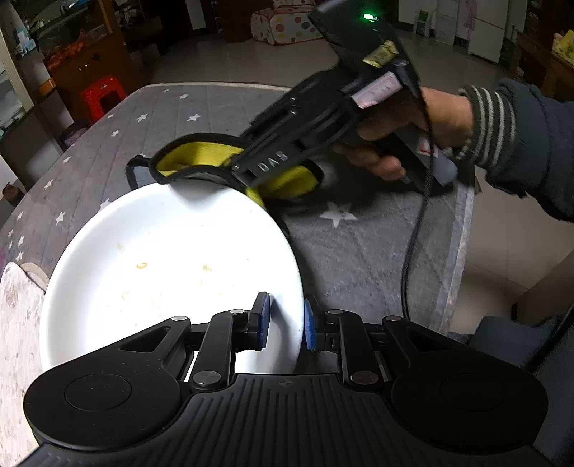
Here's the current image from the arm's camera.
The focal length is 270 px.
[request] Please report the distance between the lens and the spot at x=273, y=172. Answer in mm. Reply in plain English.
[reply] The spot at x=273, y=172 is at a depth of 166 mm.
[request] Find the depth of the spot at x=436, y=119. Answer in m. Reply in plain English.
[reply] Seen from the camera, the spot at x=436, y=119 lies at a depth of 0.16 m.
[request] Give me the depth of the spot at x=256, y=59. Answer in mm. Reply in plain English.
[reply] From the viewpoint of this photo, the spot at x=256, y=59 is 2277 mm away.
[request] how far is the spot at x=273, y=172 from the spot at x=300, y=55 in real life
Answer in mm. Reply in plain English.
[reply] In the real scene, the spot at x=300, y=55 and the spot at x=273, y=172 are separated by 2708 mm, point to point.
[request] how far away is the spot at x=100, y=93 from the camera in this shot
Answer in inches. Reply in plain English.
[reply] The depth of the spot at x=100, y=93 is 55 in.
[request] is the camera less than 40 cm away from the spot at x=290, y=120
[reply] yes
